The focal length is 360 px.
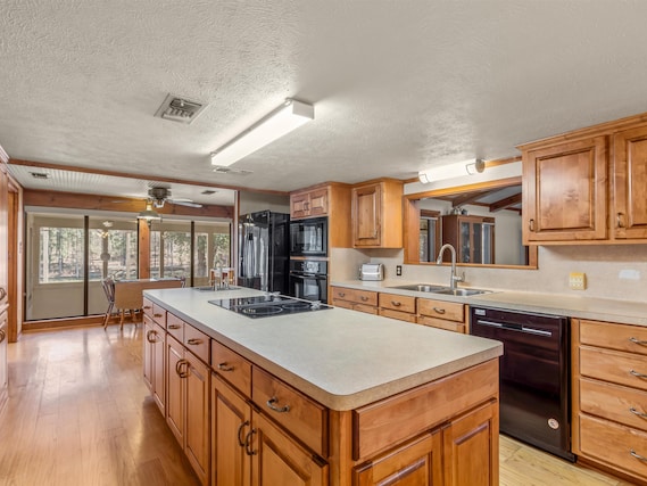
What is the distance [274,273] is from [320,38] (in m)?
3.49

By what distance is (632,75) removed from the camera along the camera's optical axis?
1.66 m

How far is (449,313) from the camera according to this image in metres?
2.81

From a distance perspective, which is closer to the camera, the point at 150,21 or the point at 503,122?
the point at 150,21

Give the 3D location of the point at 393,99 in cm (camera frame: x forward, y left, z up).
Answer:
(190, -37, 76)

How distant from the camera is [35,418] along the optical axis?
253 cm

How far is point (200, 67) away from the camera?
153 centimetres

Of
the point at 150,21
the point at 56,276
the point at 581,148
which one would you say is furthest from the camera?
the point at 56,276

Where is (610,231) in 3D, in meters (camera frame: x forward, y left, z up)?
(2.30, -1.78, 0.07)

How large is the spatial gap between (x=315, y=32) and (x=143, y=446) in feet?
8.23

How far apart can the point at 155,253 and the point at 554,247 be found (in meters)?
6.79

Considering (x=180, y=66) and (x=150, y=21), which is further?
(x=180, y=66)

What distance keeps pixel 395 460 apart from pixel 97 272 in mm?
7028

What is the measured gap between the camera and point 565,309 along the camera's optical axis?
7.20 ft

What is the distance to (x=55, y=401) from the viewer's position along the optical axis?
9.28 feet

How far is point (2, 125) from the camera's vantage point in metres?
2.18

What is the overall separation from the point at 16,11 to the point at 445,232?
11.8 ft

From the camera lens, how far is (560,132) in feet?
7.89

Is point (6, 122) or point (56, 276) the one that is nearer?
point (6, 122)

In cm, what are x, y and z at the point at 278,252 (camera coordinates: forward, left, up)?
(462, 60, -12)

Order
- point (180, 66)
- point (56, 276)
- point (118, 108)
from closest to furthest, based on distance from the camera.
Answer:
1. point (180, 66)
2. point (118, 108)
3. point (56, 276)

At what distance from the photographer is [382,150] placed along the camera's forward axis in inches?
114

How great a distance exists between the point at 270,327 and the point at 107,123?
1682mm
